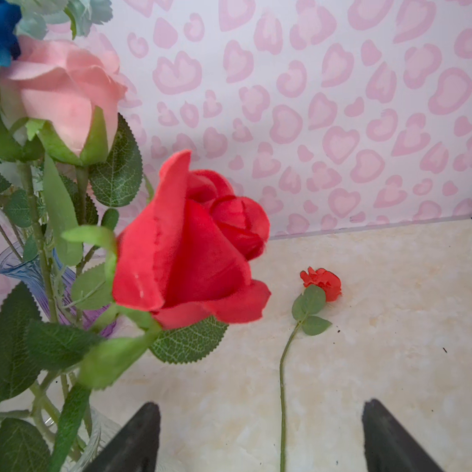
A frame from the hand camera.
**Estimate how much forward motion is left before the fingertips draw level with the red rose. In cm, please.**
Close to 36.7 cm.

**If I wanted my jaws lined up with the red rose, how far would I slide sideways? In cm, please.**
About 11.6 cm to the right, I think.

